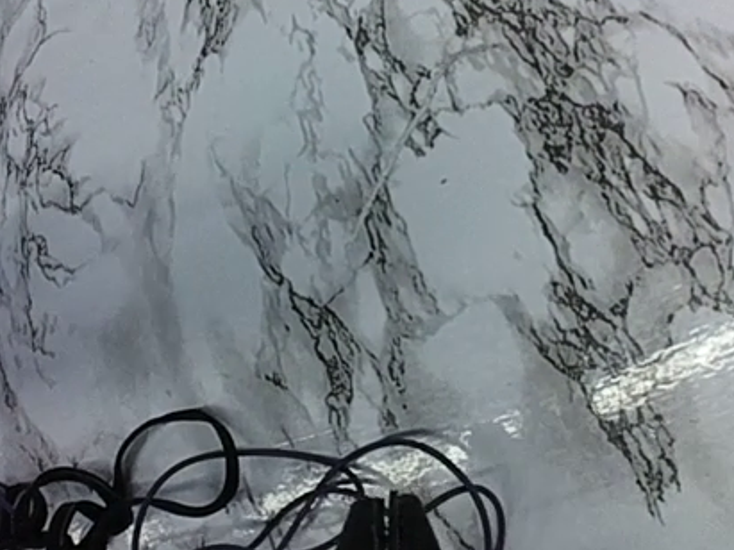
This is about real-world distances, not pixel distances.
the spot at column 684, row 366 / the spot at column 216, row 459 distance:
5.4 inches
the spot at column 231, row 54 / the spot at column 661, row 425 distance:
7.2 inches
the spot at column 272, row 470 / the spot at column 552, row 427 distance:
3.2 inches
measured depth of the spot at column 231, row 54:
8.1 inches
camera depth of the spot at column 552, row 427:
6.1 inches
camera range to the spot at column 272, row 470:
6.9 inches
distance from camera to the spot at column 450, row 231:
6.8 inches
